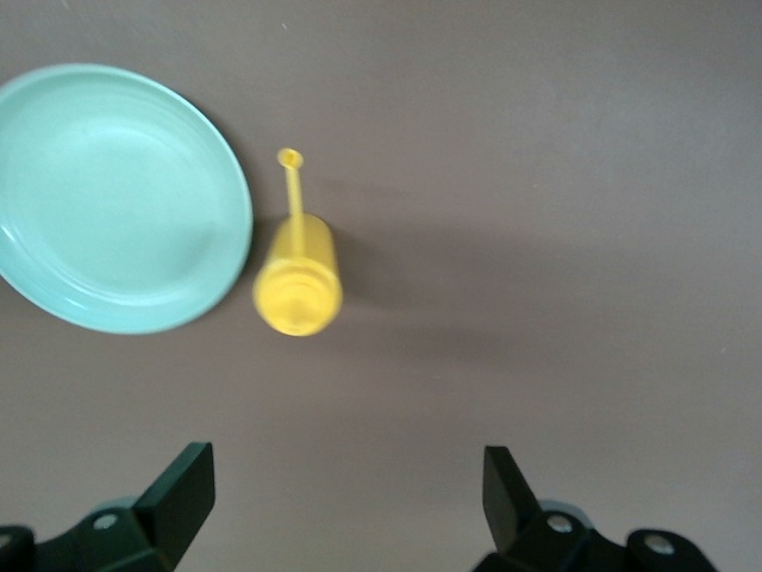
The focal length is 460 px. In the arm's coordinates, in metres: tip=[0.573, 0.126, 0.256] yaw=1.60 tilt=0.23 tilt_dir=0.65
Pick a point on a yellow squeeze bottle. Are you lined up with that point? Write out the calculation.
Yellow squeeze bottle: pixel (298, 286)
Where the gripper would land: (329, 270)
Error right in the image ≈ -0.021 m
Error up in the image ≈ 0.033 m (as if seen from straight overhead; perspective puts the point's pixel below the landing spot)
Image right, in the arm's axes = (cos(yaw), sin(yaw)) = (cos(1.60), sin(1.60)) = (-0.029, 1.000)
Image up, in the arm's axes = (-sin(yaw), cos(yaw)) = (-1.000, -0.029)
Move = error right * image right + error up * image up = -0.021 * (-0.029, 1.000) + 0.033 * (-1.000, -0.029) = (-0.032, -0.022) m
New position = tip + move = (0.573, 0.126) + (-0.032, -0.022) = (0.541, 0.104) m
Length of the move = sqrt((-0.032)^2 + (-0.022)^2) = 0.039 m
Lined up (within 0.02 m)? 0.039 >= 0.02, so no
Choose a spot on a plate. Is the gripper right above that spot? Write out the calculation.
Plate: pixel (125, 201)
Where the gripper would land: (329, 270)
Error right in the image ≈ -0.157 m
Error up in the image ≈ 0.066 m
Image right, in the arm's axes = (cos(yaw), sin(yaw)) = (cos(1.60), sin(1.60)) = (-0.029, 1.000)
Image up, in the arm's axes = (-sin(yaw), cos(yaw)) = (-1.000, -0.029)
Move = error right * image right + error up * image up = -0.157 * (-0.029, 1.000) + 0.066 * (-1.000, -0.029) = (-0.061, -0.159) m
New position = tip + move = (0.573, 0.126) + (-0.061, -0.159) = (0.512, -0.033) m
Length of the move = sqrt((-0.061)^2 + (-0.159)^2) = 0.170 m
Lined up (within 0.02 m)? 0.170 >= 0.02, so no
